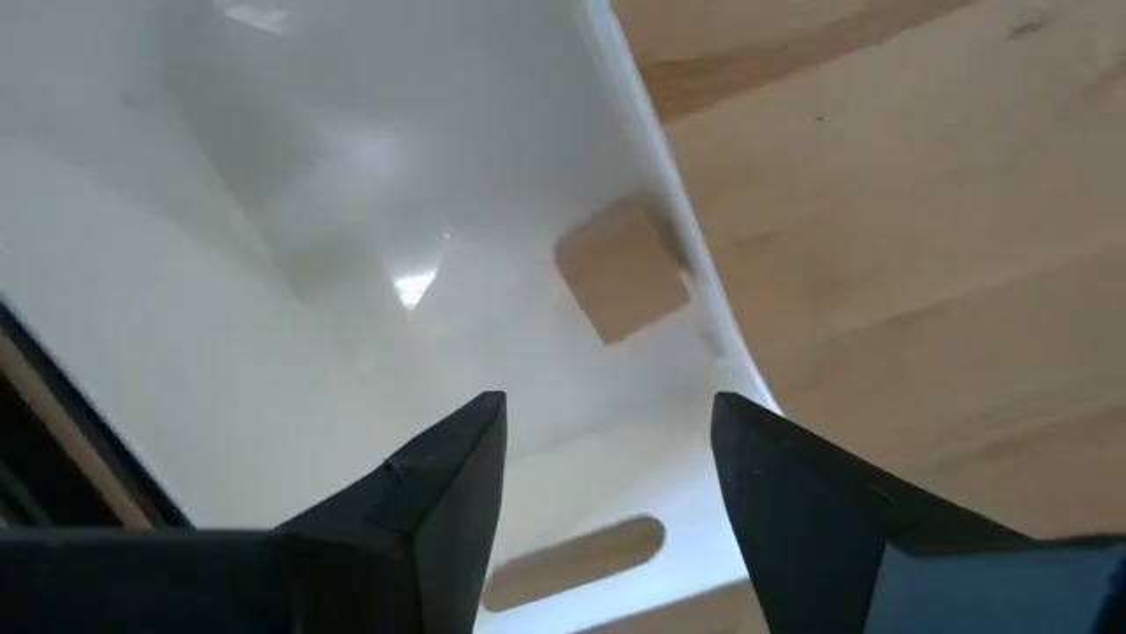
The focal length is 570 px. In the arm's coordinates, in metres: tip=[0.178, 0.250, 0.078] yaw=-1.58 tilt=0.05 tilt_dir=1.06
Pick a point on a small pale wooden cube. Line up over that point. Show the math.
Small pale wooden cube: at (616, 256)
Spot straight below the gripper: (610, 315)
Offset right in the picture ≈ 0.002 m
Offset up in the picture ≈ 0.019 m
Picture right, in the arm's axes = (cos(yaw), sin(yaw)) = (cos(-1.58), sin(-1.58)) = (-0.009, -1.000)
Picture up, in the arm's axes = (-sin(yaw), cos(yaw)) = (1.000, -0.009)
Move = offset right × picture right + offset up × picture up = 0.002 × (-0.009, -1.000) + 0.019 × (1.000, -0.009) = (0.019, -0.002) m
New position = tip + move = (0.178, 0.250) + (0.019, -0.002) = (0.197, 0.248) m
Distance to move = √(0.019² + (-0.002)²) = 0.019 m
Lined up to begin with (within 0.02 m)? 0.019 < 0.02, so yes
